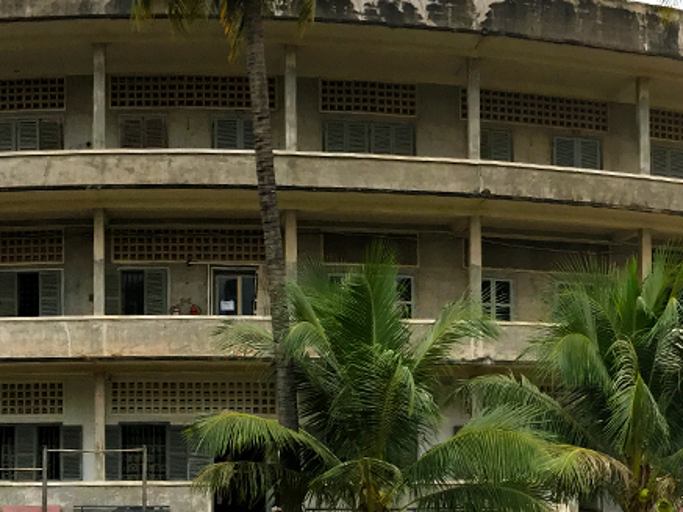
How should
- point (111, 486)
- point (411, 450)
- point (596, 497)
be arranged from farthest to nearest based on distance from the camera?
point (596, 497), point (111, 486), point (411, 450)

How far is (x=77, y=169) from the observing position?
23.7 m

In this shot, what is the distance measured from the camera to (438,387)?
19.8 m

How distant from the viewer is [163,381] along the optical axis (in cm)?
2542

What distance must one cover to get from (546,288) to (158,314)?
8.16 metres

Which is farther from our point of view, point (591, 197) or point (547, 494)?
point (591, 197)

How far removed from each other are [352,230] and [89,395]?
242 inches

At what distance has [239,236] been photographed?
85.6 feet

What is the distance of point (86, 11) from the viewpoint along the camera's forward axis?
77.4 ft

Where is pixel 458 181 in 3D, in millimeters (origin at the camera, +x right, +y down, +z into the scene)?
(2094, -1363, 25415)

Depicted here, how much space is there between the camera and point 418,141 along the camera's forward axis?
27843 millimetres

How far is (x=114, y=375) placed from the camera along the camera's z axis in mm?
25148

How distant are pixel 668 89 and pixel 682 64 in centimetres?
144

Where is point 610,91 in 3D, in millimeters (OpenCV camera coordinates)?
(5397, -3374, 28857)

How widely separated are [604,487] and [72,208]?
10.7 metres

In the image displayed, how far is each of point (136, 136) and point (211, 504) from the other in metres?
7.43

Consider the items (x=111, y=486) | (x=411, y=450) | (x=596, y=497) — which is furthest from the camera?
(x=596, y=497)

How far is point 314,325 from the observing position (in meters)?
18.8

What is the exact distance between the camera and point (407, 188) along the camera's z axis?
25.0 meters

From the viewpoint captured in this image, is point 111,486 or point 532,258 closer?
point 111,486

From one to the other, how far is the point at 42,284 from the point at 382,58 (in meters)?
7.90

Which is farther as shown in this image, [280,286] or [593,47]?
[593,47]

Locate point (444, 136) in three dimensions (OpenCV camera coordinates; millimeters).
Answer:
(2028, -2423, 27997)
